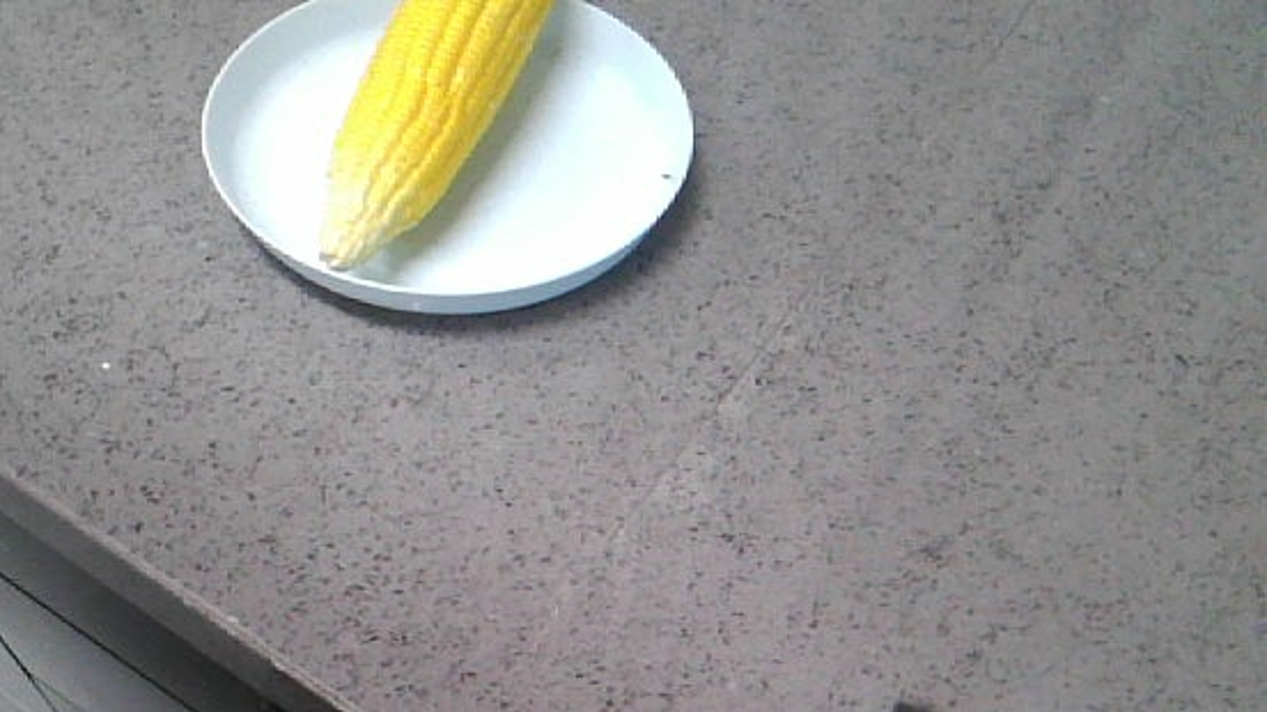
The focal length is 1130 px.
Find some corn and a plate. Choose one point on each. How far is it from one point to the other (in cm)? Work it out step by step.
Corn: pixel (448, 58), depth ≈ 39.7 cm
Plate: pixel (581, 161), depth ≈ 44.4 cm
Gap in the image plane ≈ 5.3 cm
Depth gap = 44.4 - 39.7 = 4.7 cm
Straight-line distance = √(gap in the image plane² + depth gap²) = √(5.3² + 4.7²) = 7.1 cm
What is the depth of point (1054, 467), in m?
0.376
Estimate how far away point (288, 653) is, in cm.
32.8
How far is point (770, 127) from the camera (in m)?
0.466
